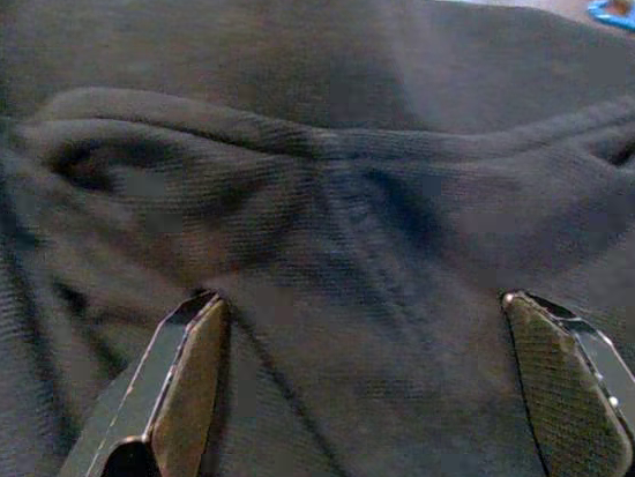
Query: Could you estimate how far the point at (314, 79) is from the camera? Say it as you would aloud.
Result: nine centimetres
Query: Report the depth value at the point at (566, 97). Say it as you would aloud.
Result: twelve centimetres
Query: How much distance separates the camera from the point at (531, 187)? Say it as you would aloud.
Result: eleven centimetres
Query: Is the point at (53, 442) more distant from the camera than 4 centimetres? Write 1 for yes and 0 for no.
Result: 1
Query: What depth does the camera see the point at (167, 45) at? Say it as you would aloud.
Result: nine centimetres
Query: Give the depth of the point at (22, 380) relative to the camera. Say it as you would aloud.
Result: eight centimetres
